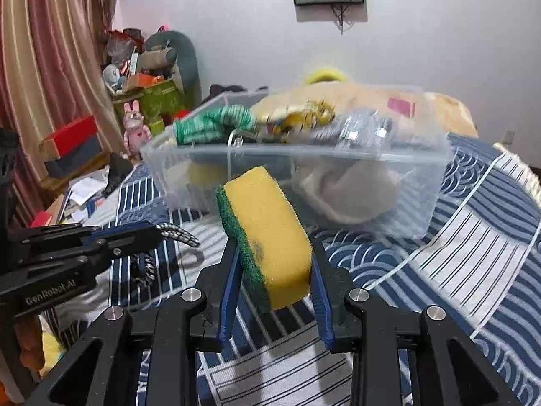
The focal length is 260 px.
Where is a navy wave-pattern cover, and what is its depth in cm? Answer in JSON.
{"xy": [242, 389], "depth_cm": 10.6}
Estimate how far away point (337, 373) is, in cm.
10.5
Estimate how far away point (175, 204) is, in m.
0.260
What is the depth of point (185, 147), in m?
0.201
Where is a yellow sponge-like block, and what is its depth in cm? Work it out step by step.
Position in the image: (254, 209)
Endpoints: (244, 173), (291, 303)
Span in pixels = √((291 − 244)² + (303 − 173)²) = 138 px
Physical span ≈ 6.6 cm
Depth = focal length × physical span / span in pixels = 260 × 6.6 / 138 = 12.4 cm
